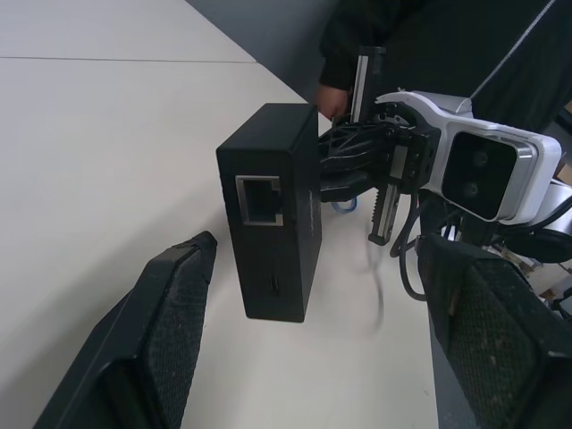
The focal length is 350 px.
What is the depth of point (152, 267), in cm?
7.5
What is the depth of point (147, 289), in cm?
6.8
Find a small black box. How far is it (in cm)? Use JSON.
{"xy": [269, 169], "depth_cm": 9.5}
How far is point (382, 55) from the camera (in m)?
0.20
